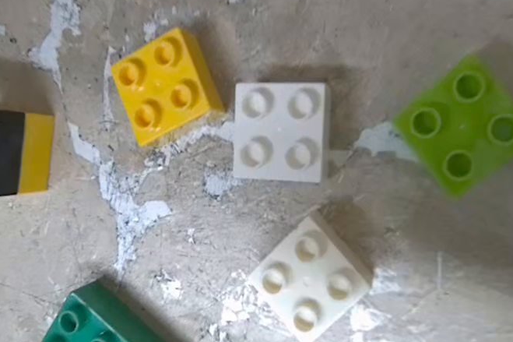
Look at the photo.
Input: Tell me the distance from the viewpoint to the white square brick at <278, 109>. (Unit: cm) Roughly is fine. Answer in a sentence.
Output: The range from the camera to the white square brick at <278, 109> is 18 centimetres.
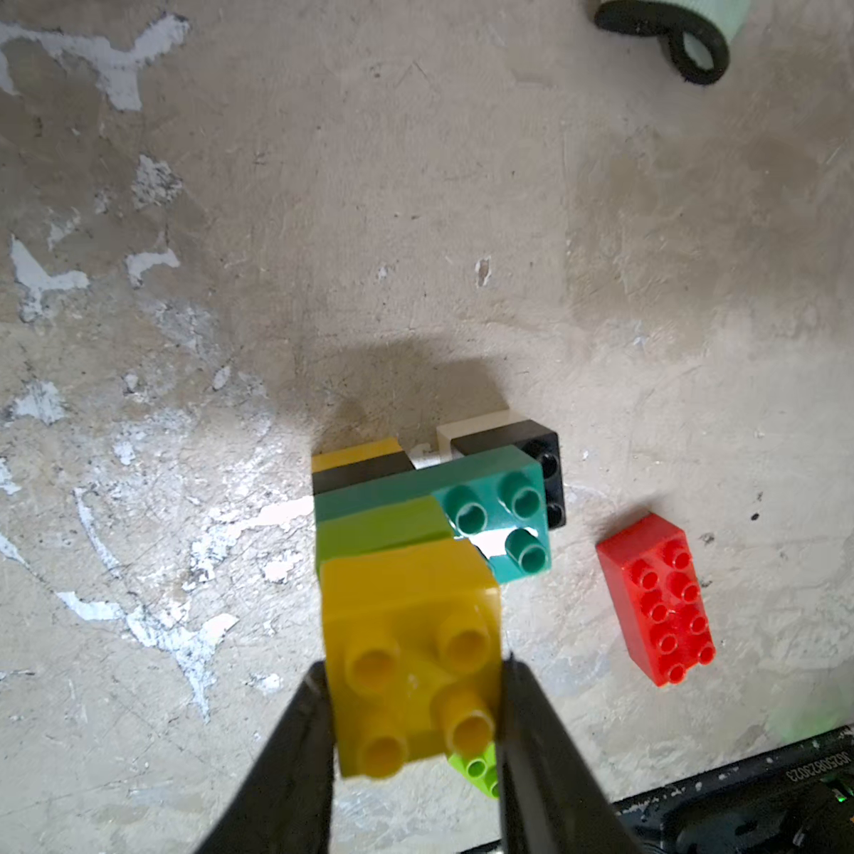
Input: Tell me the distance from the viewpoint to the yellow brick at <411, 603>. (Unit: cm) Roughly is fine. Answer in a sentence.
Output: The range from the camera to the yellow brick at <411, 603> is 8 centimetres.
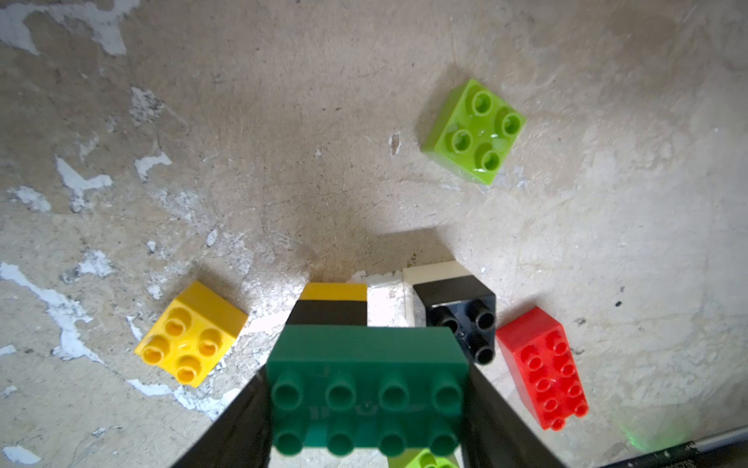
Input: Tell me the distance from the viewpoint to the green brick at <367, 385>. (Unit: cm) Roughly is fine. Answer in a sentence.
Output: The range from the camera to the green brick at <367, 385> is 8 centimetres.
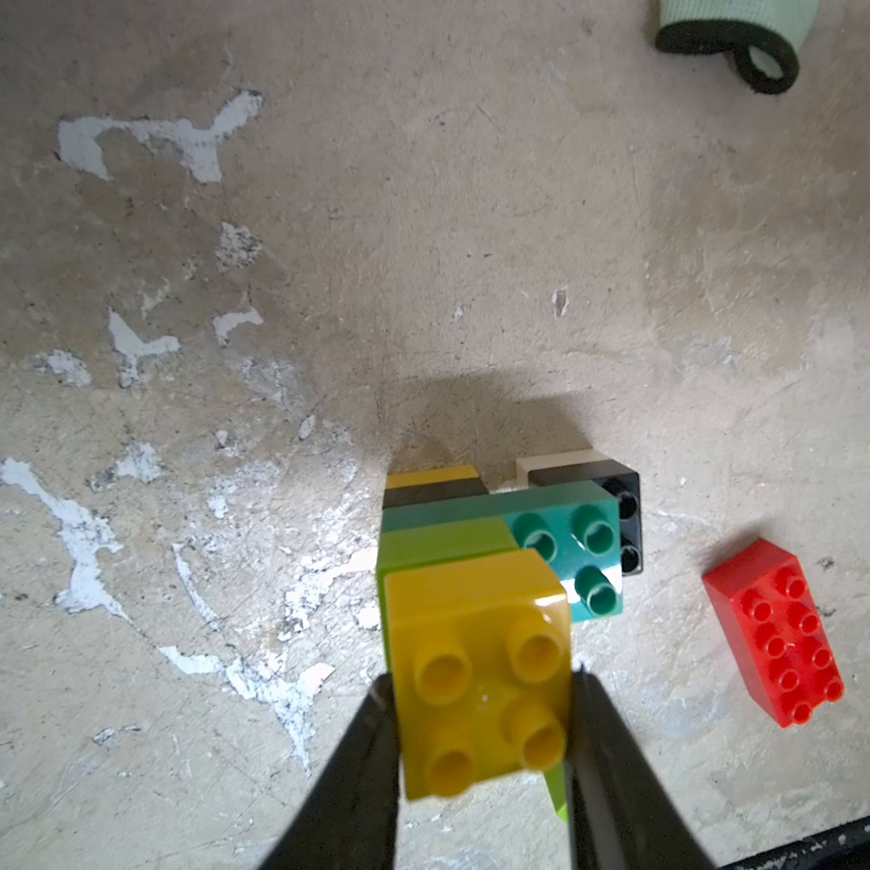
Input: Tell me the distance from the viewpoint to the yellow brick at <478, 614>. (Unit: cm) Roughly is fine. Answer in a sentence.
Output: The range from the camera to the yellow brick at <478, 614> is 8 centimetres.
